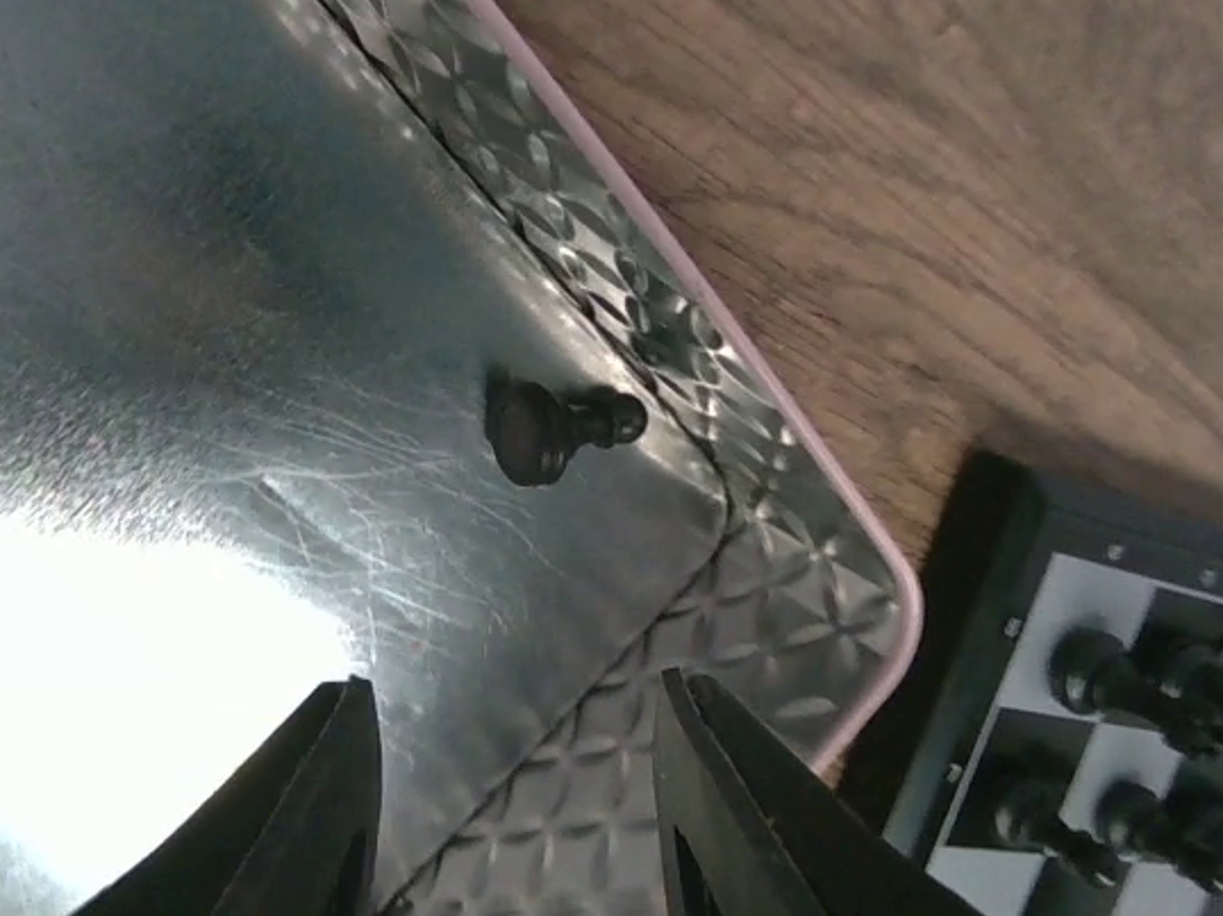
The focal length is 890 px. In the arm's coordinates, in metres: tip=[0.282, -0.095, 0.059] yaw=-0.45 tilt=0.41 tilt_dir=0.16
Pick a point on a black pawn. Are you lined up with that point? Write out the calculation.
Black pawn: pixel (537, 430)
Where the gripper would land: (412, 568)
Offset right in the image ≈ 0.020 m
Offset up in the image ≈ 0.022 m
Image right, in the arm's axes = (cos(yaw), sin(yaw)) = (cos(-0.45), sin(-0.45)) = (0.900, -0.435)
Image up, in the arm's axes = (-sin(yaw), cos(yaw)) = (0.435, 0.900)
Move = offset right × image right + offset up × image up = 0.020 × (0.900, -0.435) + 0.022 × (0.435, 0.900) = (0.028, 0.011) m
Goal = tip + move = (0.282, -0.095) + (0.028, 0.011) = (0.310, -0.084) m
Distance to move = √(0.028² + 0.011²) = 0.030 m
Lined up (within 0.02 m)? 0.030 ≥ 0.02, so no
